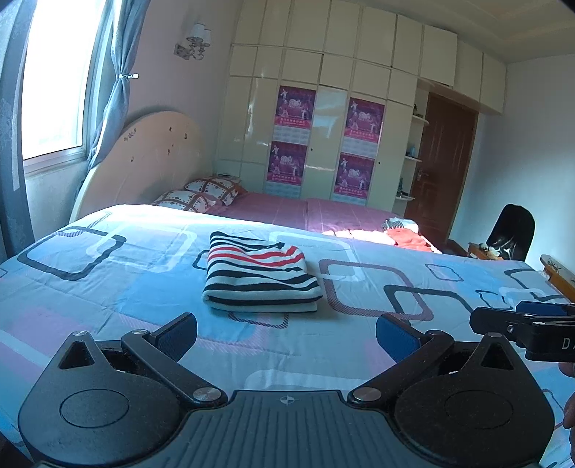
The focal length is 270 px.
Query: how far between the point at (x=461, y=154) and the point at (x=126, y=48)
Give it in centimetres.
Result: about 395.2cm
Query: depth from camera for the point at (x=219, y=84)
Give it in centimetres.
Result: about 248.9cm
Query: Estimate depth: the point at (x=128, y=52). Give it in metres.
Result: about 0.951m
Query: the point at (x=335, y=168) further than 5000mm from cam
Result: no
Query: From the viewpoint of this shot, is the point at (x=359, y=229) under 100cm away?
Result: no
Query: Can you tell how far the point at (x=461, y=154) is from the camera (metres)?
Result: about 3.198m
